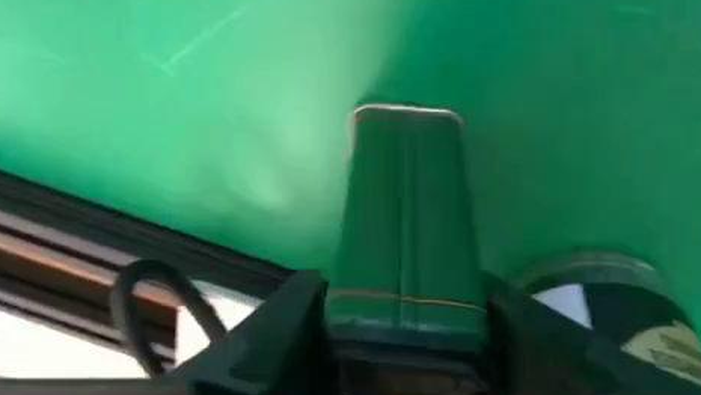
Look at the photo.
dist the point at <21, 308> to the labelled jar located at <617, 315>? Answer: around 10.0 inches
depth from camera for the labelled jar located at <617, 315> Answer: around 5.3 inches
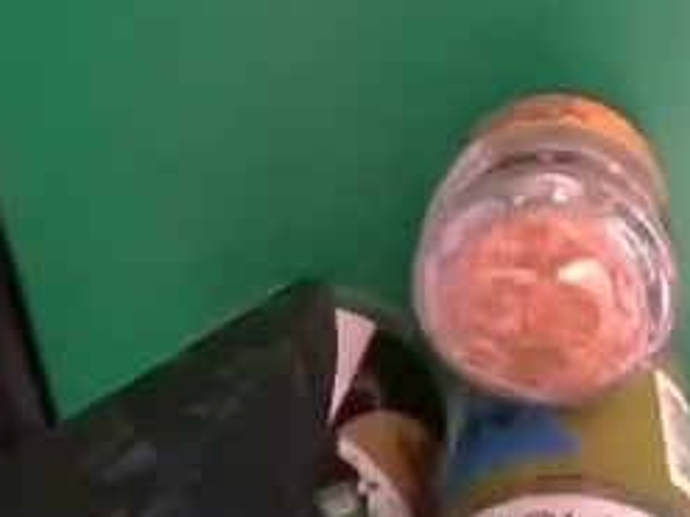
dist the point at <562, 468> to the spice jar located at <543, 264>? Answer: around 1.1 inches
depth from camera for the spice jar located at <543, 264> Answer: around 4.8 inches
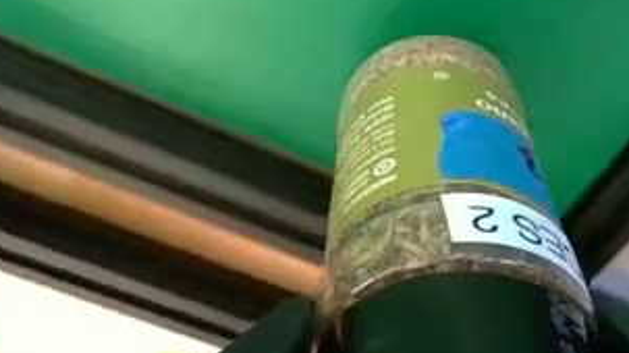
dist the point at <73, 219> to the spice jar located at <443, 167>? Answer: around 6.6 inches
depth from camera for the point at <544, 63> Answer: around 7.2 inches
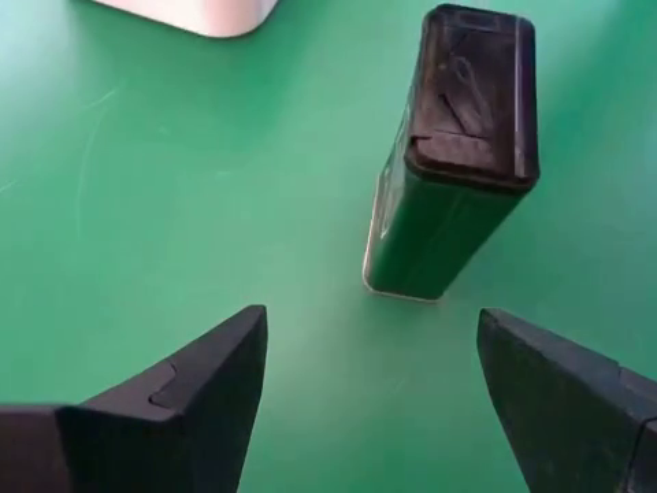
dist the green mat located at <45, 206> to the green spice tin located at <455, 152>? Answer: around 6.7 inches
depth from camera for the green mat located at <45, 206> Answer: around 7.3 inches
